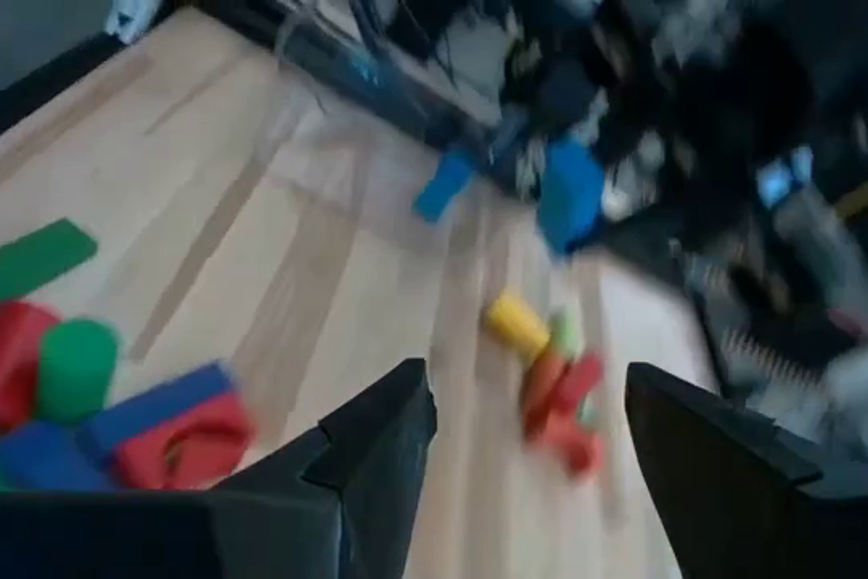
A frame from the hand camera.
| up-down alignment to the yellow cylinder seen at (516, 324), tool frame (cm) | down 14.0 |
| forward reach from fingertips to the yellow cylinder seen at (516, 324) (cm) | 34.7 |
